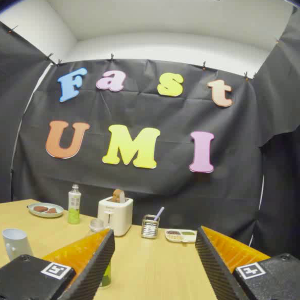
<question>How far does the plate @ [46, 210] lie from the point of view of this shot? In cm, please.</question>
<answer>About 71.4 cm</answer>
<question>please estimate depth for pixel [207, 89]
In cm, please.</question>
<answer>About 111.6 cm</answer>
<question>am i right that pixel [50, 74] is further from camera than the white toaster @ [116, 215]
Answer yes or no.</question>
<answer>Yes</answer>
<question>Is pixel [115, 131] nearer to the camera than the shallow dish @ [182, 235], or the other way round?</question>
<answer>The shallow dish @ [182, 235]</answer>
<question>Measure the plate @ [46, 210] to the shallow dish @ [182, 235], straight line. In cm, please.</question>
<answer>About 73.1 cm</answer>
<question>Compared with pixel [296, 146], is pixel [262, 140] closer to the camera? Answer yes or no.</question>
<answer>No</answer>
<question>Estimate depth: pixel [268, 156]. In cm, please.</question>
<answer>About 80.9 cm</answer>
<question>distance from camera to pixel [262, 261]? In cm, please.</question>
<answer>About 5.3 cm</answer>
